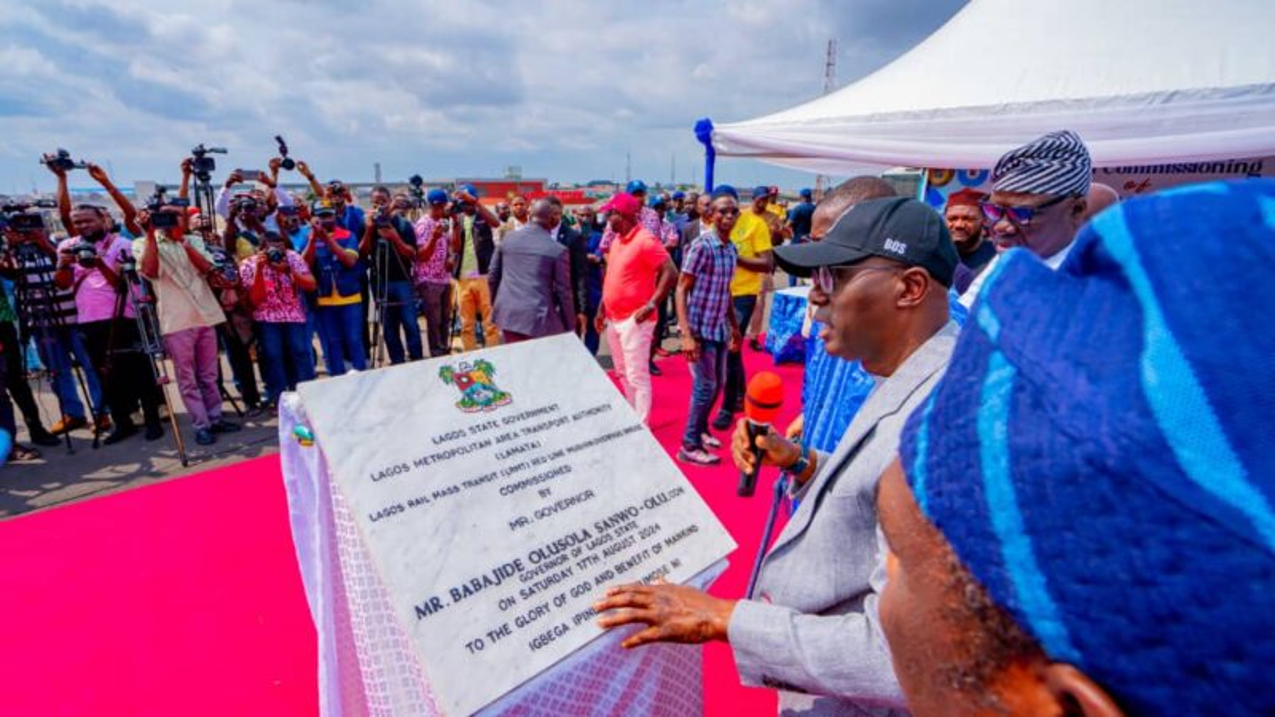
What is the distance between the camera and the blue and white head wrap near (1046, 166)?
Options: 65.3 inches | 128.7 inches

65.3 inches

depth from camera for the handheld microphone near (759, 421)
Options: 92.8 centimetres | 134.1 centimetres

134.1 centimetres

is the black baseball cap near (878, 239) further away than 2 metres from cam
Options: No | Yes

No

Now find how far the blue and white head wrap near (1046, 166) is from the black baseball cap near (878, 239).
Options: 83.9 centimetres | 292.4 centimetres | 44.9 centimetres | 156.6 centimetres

83.9 centimetres

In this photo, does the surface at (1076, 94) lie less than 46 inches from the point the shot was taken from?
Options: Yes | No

No

